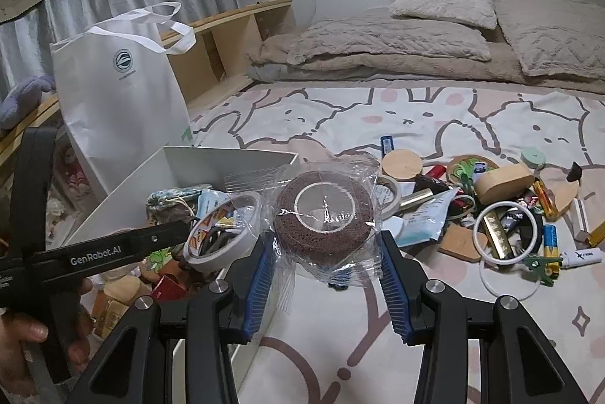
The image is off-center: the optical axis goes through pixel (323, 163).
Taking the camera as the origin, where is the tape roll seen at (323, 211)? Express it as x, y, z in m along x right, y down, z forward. -0.002, 0.019, 0.121
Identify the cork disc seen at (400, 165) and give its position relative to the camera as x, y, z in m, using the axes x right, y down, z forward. 0.117, -0.009, 0.405
